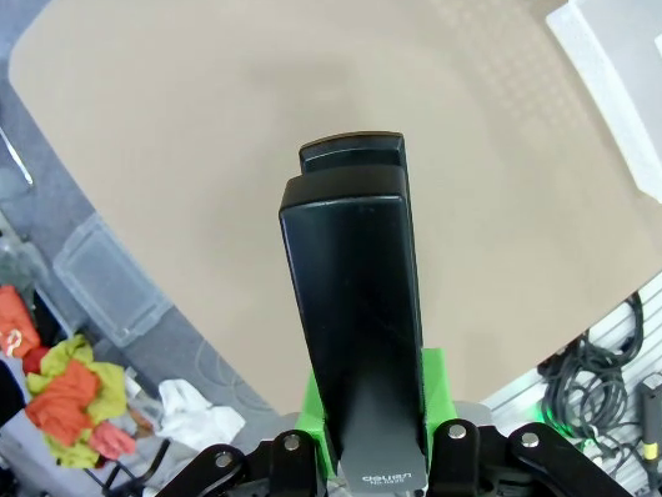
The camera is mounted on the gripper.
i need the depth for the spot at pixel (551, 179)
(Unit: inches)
15.0 inches

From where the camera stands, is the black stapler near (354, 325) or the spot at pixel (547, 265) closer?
The black stapler near (354, 325)

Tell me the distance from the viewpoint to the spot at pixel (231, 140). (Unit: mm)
378 millimeters

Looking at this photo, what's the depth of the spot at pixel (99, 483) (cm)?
154.4 centimeters

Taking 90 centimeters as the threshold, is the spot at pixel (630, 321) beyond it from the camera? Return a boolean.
False

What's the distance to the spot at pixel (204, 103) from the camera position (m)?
0.369 meters

